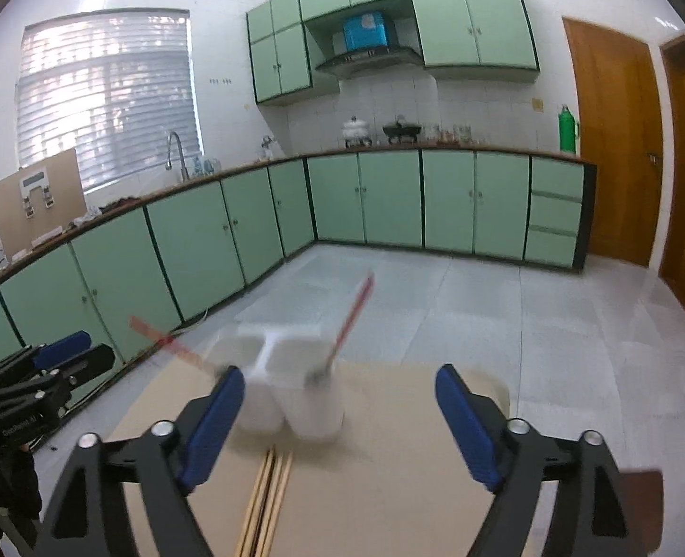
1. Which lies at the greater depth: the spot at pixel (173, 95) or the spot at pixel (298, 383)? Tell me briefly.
It's the spot at pixel (173, 95).
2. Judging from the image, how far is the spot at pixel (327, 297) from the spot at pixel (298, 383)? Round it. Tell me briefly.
I get 130 cm.
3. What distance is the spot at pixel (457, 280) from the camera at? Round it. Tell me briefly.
I'd estimate 153 cm.
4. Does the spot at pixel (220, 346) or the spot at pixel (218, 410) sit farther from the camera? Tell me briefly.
The spot at pixel (220, 346) lies farther out.
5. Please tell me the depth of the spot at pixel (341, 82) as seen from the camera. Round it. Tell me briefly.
Close to 204 cm.
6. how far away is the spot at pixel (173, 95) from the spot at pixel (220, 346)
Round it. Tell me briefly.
About 201 cm, straight-line.
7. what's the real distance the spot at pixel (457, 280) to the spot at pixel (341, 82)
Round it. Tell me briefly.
Approximately 184 cm.
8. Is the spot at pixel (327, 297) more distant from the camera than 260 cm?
No
